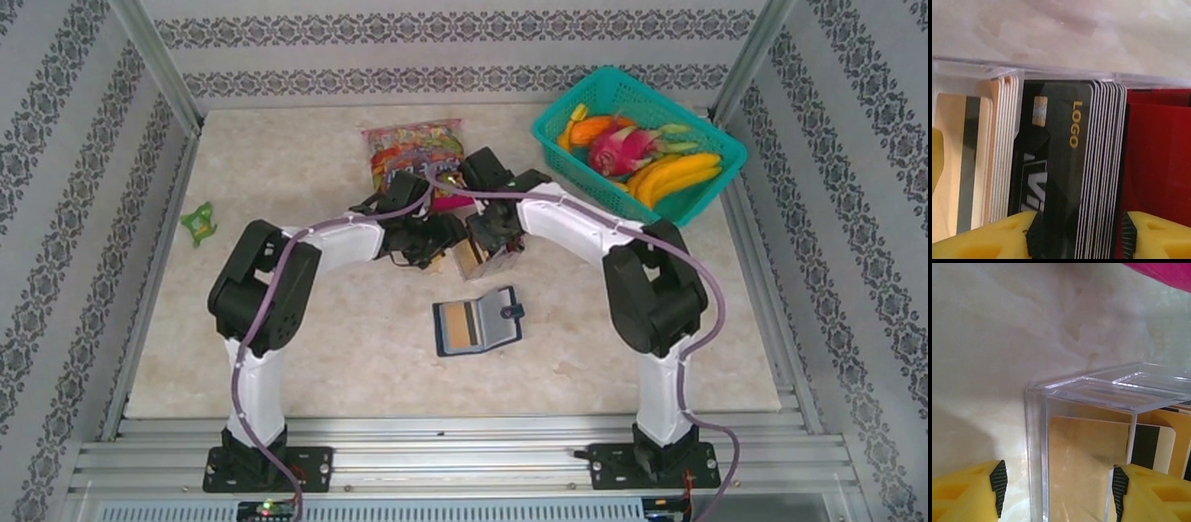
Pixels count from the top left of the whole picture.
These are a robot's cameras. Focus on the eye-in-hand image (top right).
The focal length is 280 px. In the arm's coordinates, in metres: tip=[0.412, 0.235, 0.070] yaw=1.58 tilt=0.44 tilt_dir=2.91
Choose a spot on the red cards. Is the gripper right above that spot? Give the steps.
Red cards: at (1174, 159)
Going straight down, the gripper lands at: (1083, 225)
Offset right in the picture ≈ 0.028 m
Offset up in the picture ≈ 0.023 m
Picture right, in the arm's axes = (cos(yaw), sin(yaw)) = (cos(1.58), sin(1.58)) = (-0.009, 1.000)
Picture up, in the arm's axes = (-sin(yaw), cos(yaw)) = (-1.000, -0.009)
Move = offset right × picture right + offset up × picture up = 0.028 × (-0.009, 1.000) + 0.023 × (-1.000, -0.009) = (-0.023, 0.028) m
Target = tip + move = (0.412, 0.235) + (-0.023, 0.028) = (0.389, 0.263) m
Distance to move = √((-0.023)² + 0.028²) = 0.036 m
Lined up (within 0.02 m)? 0.036 ≥ 0.02, so no
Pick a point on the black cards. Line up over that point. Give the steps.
Black cards: at (1068, 159)
Going straight down, the gripper lands at: (1083, 225)
Offset right in the picture ≈ -0.005 m
Offset up in the picture ≈ 0.023 m
Picture right, in the arm's axes = (cos(yaw), sin(yaw)) = (cos(1.58), sin(1.58)) = (-0.009, 1.000)
Picture up, in the arm's axes = (-sin(yaw), cos(yaw)) = (-1.000, -0.009)
Move = offset right × picture right + offset up × picture up = -0.005 × (-0.009, 1.000) + 0.023 × (-1.000, -0.009) = (-0.023, -0.005) m
Target = tip + move = (0.412, 0.235) + (-0.023, -0.005) = (0.389, 0.230) m
Distance to move = √((-0.023)² + (-0.005)²) = 0.024 m
Lined up before moving (within 0.02 m)? 0.024 ≥ 0.02, so no
